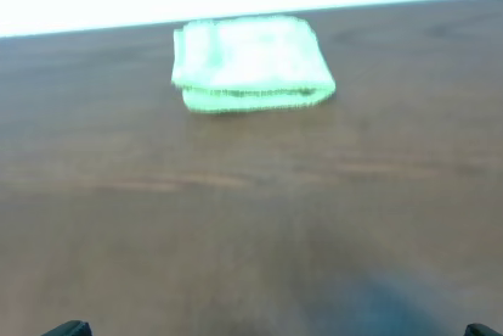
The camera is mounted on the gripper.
| the lime-green cloth width estimate | 14.7cm. |
| the lime-green cloth depth (from camera) | 38.0cm. |
